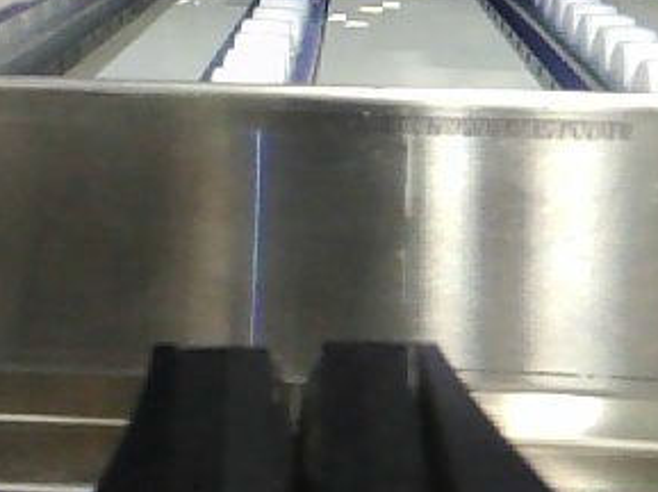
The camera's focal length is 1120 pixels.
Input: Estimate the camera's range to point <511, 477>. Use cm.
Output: ~9.3 cm
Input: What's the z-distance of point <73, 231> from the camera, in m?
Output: ~0.234 m
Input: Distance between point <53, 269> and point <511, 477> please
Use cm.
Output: ~16.1 cm
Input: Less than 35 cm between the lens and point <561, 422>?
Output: Yes
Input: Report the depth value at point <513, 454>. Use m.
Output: ~0.097 m
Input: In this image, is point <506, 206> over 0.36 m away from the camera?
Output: No
